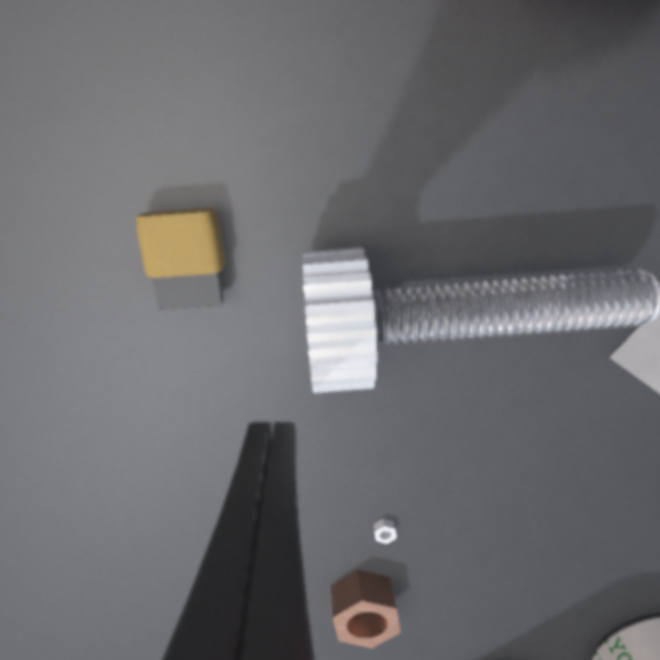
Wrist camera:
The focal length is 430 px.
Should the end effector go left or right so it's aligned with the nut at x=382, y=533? Looks like right.
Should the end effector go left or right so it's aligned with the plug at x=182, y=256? Looks like left.
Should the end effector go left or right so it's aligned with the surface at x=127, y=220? Looks like left.
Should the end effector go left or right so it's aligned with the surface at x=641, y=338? Looks like right.
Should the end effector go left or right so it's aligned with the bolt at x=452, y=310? Looks like right.
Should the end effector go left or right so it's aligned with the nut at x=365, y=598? Looks like right.
